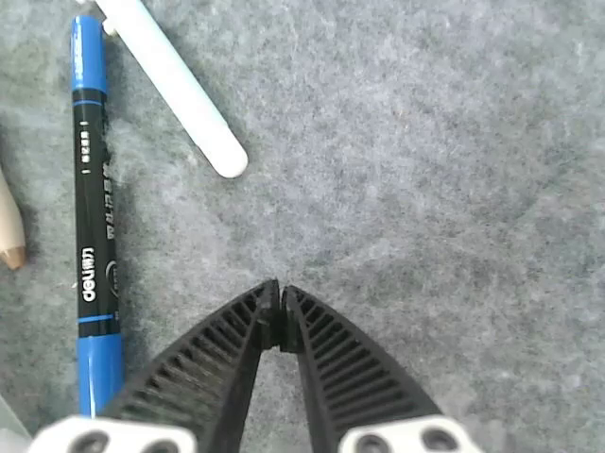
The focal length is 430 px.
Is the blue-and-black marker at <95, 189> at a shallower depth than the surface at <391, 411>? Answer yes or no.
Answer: No.
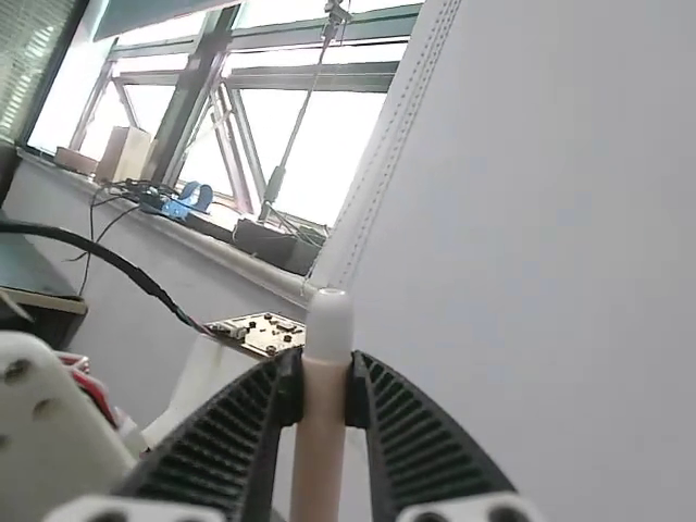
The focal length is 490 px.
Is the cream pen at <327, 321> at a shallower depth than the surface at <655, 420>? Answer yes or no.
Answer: Yes.
